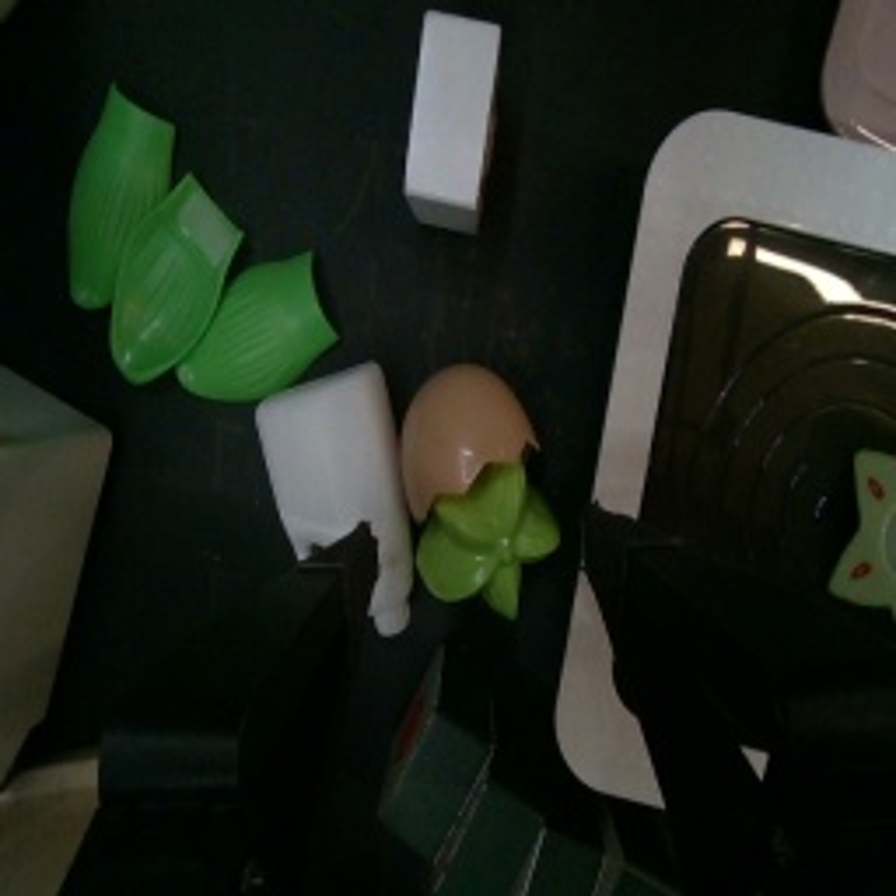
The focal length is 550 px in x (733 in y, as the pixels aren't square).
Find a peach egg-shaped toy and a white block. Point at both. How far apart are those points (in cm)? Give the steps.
Peach egg-shaped toy: pixel (467, 428), depth ≈ 15.9 cm
White block: pixel (456, 113), depth ≈ 14.4 cm
Offset in the image plane ≈ 6.2 cm
Depth offset = 15.9 − 14.4 = 1.5 cm
Straight-line distance = √(offset in the image plane² + depth offset²) = √(6.2² + 1.5²) = 6.4 cm
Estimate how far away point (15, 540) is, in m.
0.157
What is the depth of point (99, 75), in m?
0.179
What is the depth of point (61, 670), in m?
0.205
